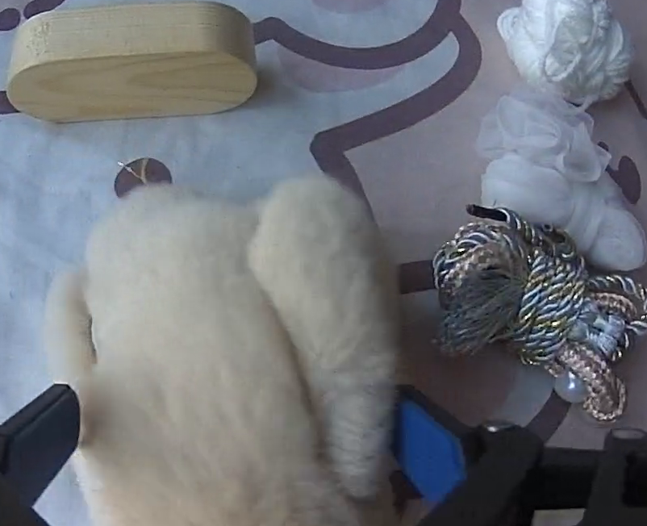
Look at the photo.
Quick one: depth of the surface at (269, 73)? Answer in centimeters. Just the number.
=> 23.6
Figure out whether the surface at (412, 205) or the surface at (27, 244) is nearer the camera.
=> surface at (27, 244)
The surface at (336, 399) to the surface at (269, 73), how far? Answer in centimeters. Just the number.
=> 15.2
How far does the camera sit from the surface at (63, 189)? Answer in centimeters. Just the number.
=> 20.6
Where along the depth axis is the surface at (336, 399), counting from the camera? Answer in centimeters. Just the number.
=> 13.1
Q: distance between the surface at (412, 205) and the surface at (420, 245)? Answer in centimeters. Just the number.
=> 1.6
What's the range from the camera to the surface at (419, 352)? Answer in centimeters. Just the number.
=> 21.8
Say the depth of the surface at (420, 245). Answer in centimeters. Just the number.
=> 22.9
